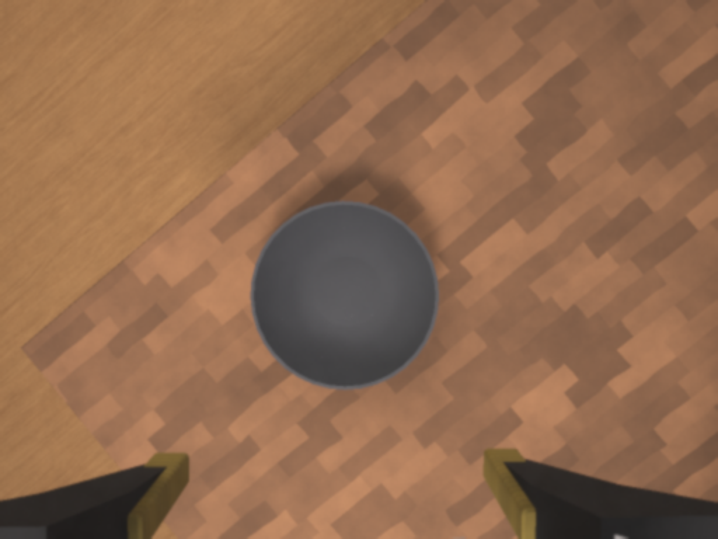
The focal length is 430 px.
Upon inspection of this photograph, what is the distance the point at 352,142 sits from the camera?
41.5 centimetres

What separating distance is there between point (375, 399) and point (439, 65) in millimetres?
327

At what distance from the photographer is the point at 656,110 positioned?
0.405m

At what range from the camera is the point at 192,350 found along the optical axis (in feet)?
1.400

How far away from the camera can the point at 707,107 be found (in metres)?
0.403

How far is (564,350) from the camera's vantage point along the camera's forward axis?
41.4 centimetres

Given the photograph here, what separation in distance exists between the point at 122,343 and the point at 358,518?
29.1cm

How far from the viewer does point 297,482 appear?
1.400ft

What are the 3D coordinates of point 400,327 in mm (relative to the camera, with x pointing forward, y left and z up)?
(400, -38, -54)

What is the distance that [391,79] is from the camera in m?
0.412

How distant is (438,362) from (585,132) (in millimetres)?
259

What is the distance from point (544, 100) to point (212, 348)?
399mm

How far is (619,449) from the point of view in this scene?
1.361ft

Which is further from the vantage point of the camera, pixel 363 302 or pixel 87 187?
pixel 87 187

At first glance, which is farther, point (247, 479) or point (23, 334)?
point (23, 334)

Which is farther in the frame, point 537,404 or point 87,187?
point 87,187

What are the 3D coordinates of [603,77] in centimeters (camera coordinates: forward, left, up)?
(40.5, -23.0, 18.0)

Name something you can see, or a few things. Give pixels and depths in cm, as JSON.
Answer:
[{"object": "bowl", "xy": [344, 295], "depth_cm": 41.6}]
